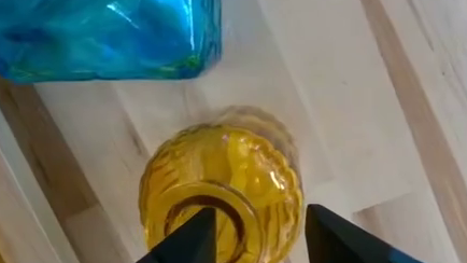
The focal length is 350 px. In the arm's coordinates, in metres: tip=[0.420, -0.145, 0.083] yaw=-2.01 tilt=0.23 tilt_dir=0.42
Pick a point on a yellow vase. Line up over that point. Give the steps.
Yellow vase: at (224, 166)
Spot straight below the gripper: (264, 216)
Error right in the image ≈ -0.013 m
Error up in the image ≈ 0.016 m
Image right, in the arm's axes = (cos(yaw), sin(yaw)) = (cos(-2.01), sin(-2.01)) = (-0.425, -0.905)
Image up, in the arm's axes = (-sin(yaw), cos(yaw)) = (0.905, -0.425)
Move = error right × image right + error up × image up = -0.013 × (-0.425, -0.905) + 0.016 × (0.905, -0.425) = (0.020, 0.005) m
Target = tip + move = (0.420, -0.145) + (0.020, 0.005) = (0.440, -0.140) m
Distance to move = √(0.020² + 0.005²) = 0.021 m
Lined up already (within 0.02 m)? 0.021 ≥ 0.02, so no
